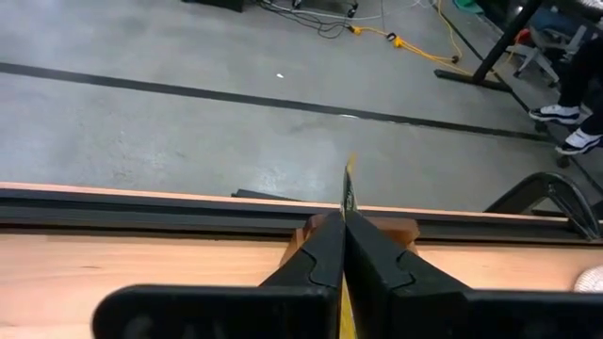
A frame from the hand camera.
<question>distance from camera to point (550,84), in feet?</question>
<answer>9.1 feet</answer>
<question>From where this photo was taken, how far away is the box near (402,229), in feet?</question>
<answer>0.6 feet</answer>
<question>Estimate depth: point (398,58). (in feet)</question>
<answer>7.5 feet</answer>
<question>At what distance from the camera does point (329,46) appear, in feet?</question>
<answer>6.9 feet</answer>
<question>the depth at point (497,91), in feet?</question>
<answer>7.9 feet</answer>
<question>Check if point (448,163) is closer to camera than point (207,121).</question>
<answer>nope</answer>
